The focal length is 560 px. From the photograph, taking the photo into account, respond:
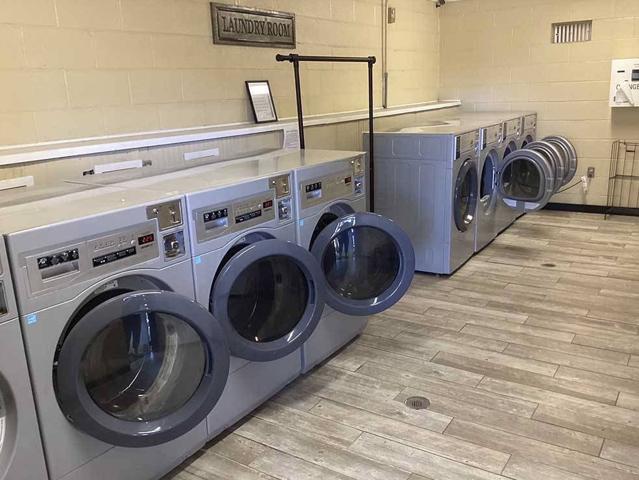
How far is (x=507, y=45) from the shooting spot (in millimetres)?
6022

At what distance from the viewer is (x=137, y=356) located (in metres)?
1.93

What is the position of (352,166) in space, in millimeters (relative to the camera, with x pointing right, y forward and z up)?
(176, 2954, 391)

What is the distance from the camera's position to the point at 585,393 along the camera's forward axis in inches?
104

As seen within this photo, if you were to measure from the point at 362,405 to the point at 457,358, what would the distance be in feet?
2.26

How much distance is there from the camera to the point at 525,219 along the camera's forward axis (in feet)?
19.3

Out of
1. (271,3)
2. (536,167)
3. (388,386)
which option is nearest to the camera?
(388,386)

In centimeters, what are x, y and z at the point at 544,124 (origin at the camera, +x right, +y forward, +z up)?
(244, 604, 125)

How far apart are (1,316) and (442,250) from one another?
3.19 m

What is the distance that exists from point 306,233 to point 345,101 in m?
2.32

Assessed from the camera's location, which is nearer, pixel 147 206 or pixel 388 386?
pixel 147 206

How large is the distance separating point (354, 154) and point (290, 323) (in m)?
1.00

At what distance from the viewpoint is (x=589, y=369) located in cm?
285

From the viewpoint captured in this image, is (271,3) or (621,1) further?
(621,1)

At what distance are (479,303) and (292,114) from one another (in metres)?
1.89

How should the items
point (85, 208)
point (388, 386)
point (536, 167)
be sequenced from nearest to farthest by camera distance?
1. point (85, 208)
2. point (388, 386)
3. point (536, 167)

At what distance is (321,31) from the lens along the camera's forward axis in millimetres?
4276

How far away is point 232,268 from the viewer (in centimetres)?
215

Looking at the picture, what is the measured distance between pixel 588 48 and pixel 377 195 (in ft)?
10.1

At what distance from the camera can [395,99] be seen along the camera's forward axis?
5452 mm

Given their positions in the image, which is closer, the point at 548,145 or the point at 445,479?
the point at 445,479

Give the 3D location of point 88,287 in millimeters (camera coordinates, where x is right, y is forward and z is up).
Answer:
(-719, 1726, -146)

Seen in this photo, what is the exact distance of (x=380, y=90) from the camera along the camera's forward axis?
518 centimetres
